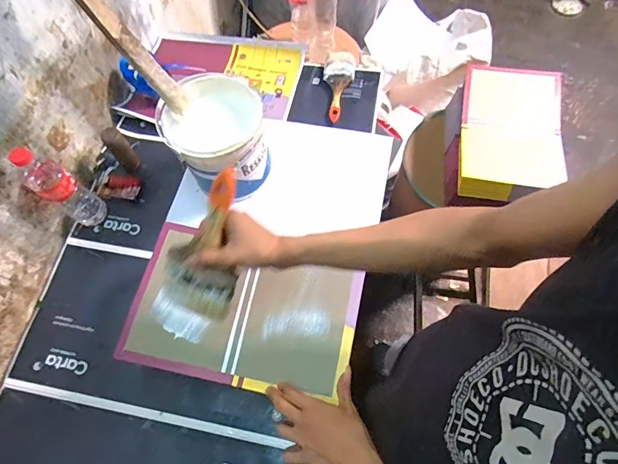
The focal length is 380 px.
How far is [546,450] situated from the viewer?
0.887 ft

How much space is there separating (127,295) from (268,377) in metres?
0.332

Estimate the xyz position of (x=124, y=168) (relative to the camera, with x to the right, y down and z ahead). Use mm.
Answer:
(-413, -142, 854)

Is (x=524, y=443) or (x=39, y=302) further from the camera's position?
(x=39, y=302)

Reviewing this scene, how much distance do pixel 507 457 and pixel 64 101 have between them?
93.6 centimetres

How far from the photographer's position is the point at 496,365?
36.3 centimetres

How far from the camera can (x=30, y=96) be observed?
2.330 ft

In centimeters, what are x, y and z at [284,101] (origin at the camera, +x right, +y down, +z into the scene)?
(-5.9, -31.6, 92.6)

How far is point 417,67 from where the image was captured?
1.364 meters

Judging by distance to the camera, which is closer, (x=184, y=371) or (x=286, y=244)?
(x=286, y=244)

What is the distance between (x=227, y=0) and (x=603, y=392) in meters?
1.574

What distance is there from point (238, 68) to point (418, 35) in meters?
0.838

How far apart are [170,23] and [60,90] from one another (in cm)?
47.6

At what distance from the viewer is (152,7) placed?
102.5 centimetres

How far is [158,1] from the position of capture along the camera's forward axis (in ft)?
3.424

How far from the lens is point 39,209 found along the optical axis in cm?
75.8

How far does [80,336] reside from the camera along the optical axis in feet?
2.439

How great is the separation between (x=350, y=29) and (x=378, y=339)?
1193mm

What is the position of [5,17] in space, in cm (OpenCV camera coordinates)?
(-51.2, -36.2, 64.4)

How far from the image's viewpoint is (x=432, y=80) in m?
1.385

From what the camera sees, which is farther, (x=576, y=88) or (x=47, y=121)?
(x=576, y=88)

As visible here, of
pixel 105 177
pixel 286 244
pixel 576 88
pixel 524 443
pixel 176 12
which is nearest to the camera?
pixel 524 443

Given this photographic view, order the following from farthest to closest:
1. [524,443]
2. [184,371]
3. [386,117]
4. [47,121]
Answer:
[386,117], [47,121], [184,371], [524,443]
